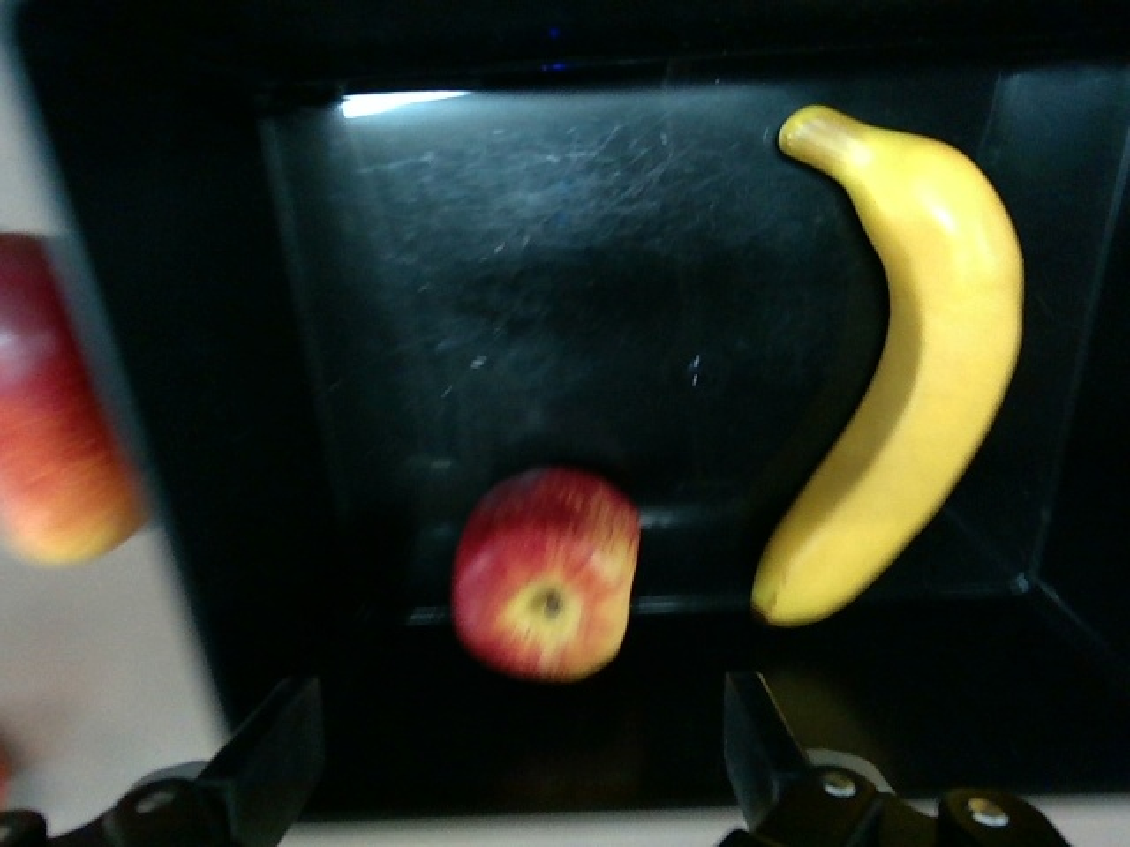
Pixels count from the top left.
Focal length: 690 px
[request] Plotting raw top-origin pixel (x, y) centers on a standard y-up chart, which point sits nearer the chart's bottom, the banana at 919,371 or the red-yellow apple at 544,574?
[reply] the banana
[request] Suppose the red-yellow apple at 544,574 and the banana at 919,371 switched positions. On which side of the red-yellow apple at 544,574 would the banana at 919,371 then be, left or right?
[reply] left
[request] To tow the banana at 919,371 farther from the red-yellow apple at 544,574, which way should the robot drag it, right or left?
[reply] right
